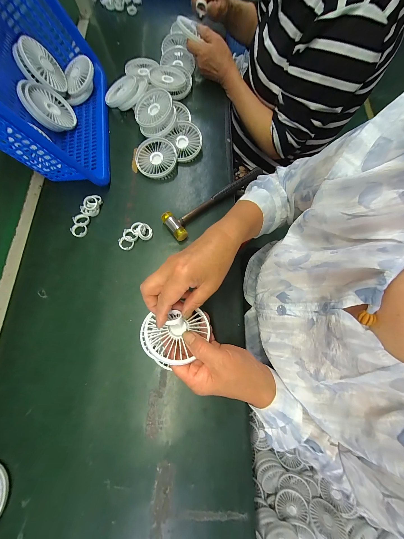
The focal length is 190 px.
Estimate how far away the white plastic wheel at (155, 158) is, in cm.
42.1
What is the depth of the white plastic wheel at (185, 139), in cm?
43.4
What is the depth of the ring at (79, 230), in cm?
37.7
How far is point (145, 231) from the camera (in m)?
0.363
